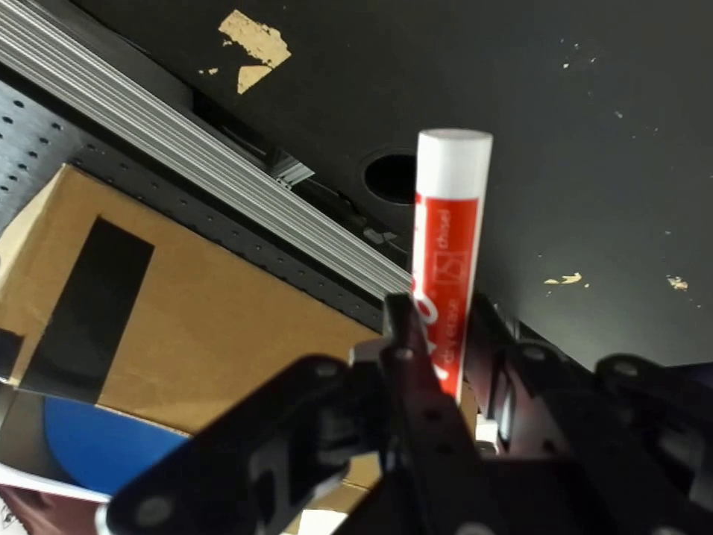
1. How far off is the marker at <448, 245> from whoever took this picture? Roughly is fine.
It's 0.14 m away.
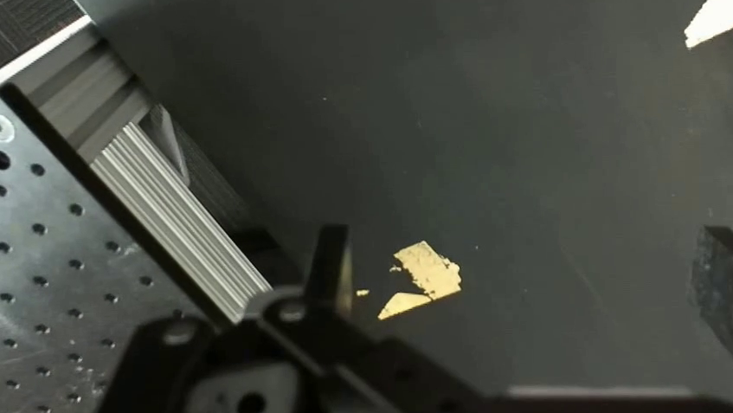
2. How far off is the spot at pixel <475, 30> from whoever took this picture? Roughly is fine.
It's 0.34 m away.
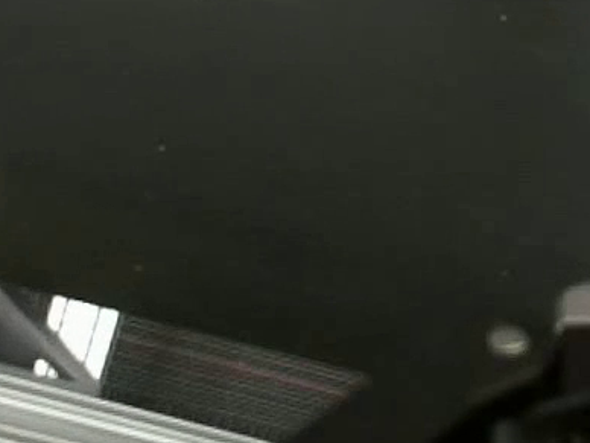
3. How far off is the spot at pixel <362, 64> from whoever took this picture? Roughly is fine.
It's 0.26 m away.
